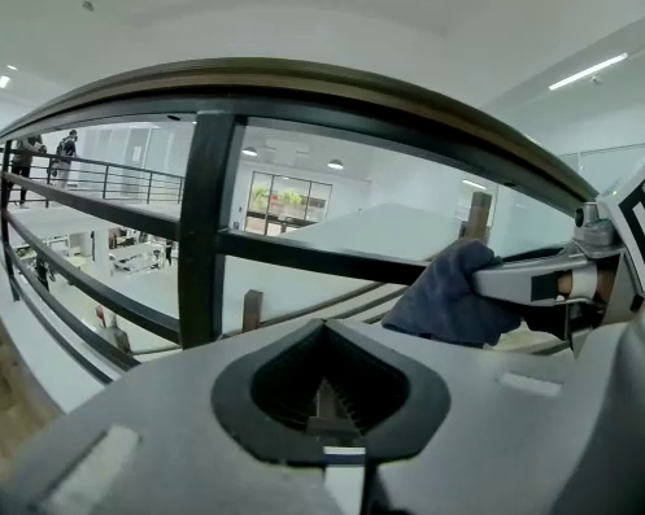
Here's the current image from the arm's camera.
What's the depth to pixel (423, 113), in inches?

approx. 6.4 in

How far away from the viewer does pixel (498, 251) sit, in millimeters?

approx. 2754 mm

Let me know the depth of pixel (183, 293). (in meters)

approx. 0.240 m

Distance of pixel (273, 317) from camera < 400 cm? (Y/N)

Y

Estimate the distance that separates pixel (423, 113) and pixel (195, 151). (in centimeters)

approx. 27.5 cm

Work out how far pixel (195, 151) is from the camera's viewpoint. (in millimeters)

approx. 195 mm

